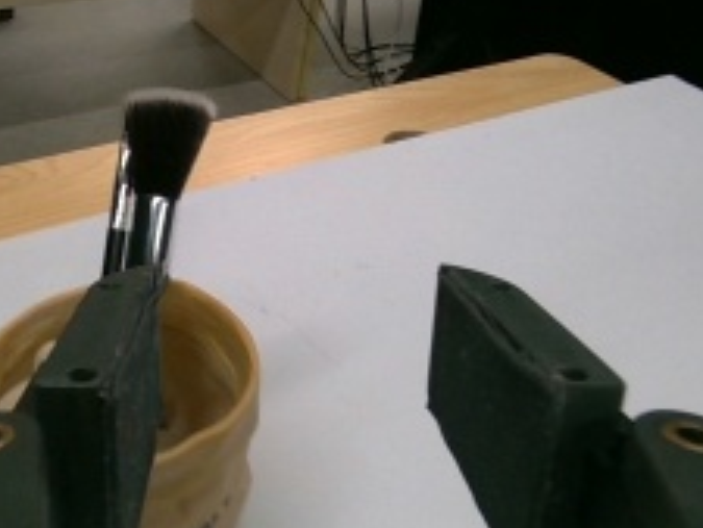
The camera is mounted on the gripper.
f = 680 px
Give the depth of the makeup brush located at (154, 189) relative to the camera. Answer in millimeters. roughly 195 mm
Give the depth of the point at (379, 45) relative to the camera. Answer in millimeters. roughly 1998 mm
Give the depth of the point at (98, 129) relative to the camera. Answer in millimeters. roughly 1508 mm
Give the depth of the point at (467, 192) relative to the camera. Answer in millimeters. roughly 419 mm
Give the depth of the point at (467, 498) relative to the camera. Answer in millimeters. roughly 258 mm
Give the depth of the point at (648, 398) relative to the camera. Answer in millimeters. roughly 317 mm
